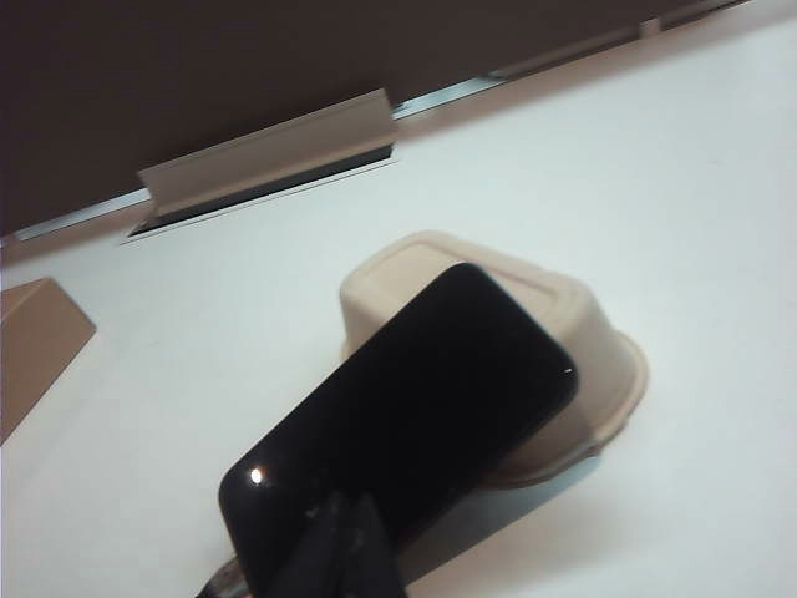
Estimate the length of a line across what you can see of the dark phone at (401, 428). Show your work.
Real size ~ 16.0 cm
Endpoints: (242, 569), (528, 317)
Apparent size = sqrt((528 - 242)**2 + (569 - 317)**2) = 381 px
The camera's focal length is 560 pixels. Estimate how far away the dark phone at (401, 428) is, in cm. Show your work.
Distance = focal length * real size / apparent size = 560 * 16.0 / 381 = 23.5 cm
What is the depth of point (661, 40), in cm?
65.5
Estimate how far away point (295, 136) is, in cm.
73.6
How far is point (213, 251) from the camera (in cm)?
60.6
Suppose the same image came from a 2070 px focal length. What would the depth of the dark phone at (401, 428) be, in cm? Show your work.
Distance = focal length * real size / apparent size = 2070 * 16.0 / 381 = 86.9 cm
